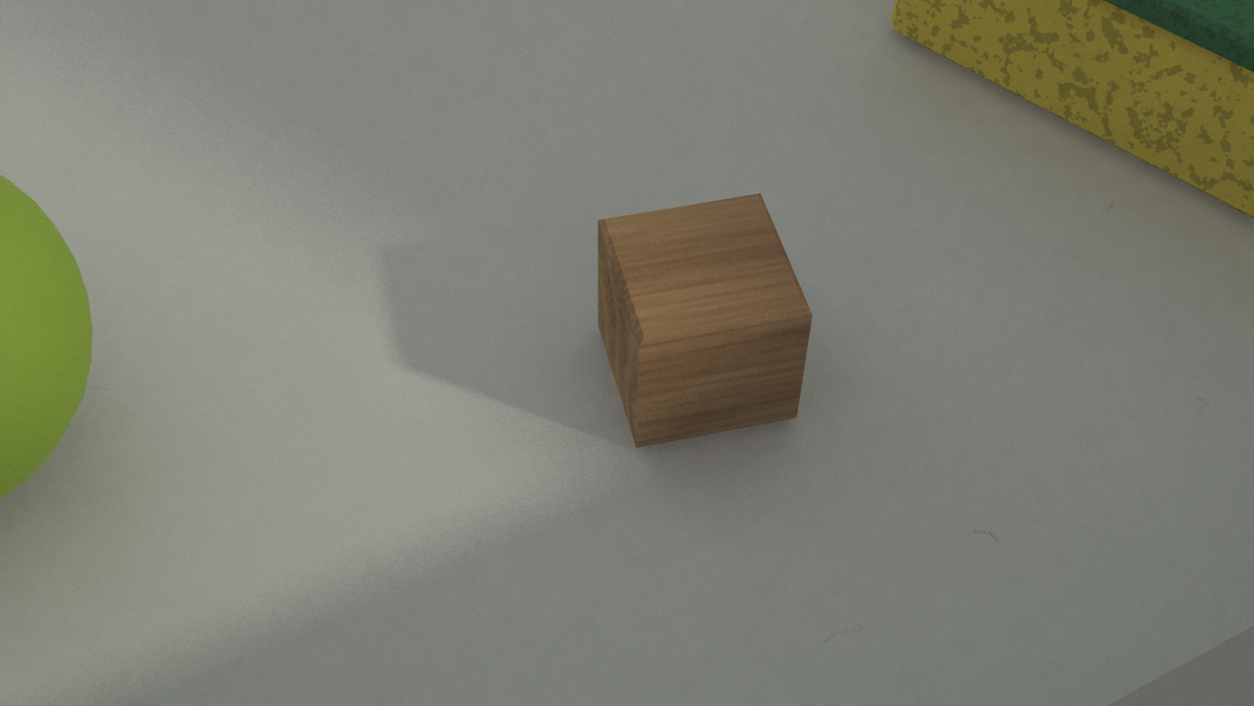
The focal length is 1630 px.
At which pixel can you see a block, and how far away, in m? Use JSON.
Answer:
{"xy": [700, 319], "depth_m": 0.250}

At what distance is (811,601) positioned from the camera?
0.25 meters

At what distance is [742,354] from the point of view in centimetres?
25.5

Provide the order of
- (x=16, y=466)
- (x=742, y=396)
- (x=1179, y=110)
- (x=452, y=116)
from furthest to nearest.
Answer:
(x=452, y=116)
(x=1179, y=110)
(x=742, y=396)
(x=16, y=466)

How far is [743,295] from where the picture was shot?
0.831 feet

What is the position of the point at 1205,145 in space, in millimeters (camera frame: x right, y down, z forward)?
(107, -38, 301)

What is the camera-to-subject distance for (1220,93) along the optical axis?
0.957 ft

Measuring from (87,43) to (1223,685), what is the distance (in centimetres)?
26.1

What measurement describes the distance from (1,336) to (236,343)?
57 mm

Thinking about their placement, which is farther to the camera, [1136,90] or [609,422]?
[1136,90]

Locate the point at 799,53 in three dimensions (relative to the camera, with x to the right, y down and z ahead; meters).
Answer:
(0.035, -0.061, 0.334)

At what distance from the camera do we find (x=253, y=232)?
29.9cm

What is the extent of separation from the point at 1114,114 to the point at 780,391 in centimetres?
9.7

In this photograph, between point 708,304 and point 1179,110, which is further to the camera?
point 1179,110

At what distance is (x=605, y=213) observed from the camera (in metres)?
0.30

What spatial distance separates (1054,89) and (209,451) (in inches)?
6.82

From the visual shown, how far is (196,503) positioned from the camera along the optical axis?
0.26 m

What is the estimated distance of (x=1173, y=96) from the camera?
29.9 cm
